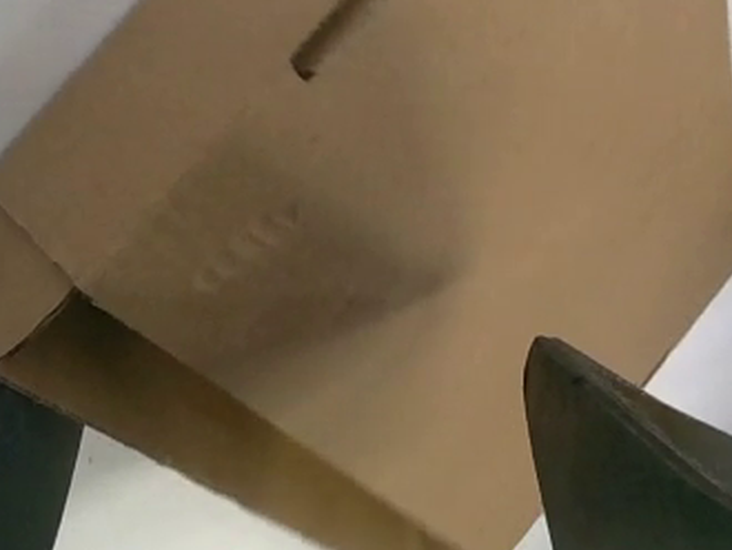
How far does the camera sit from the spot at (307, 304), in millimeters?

135

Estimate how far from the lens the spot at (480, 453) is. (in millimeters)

207

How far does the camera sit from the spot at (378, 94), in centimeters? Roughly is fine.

12

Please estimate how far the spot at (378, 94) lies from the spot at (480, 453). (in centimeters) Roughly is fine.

11

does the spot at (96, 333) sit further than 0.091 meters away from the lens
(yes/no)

Yes

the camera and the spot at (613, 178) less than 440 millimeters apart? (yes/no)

Yes

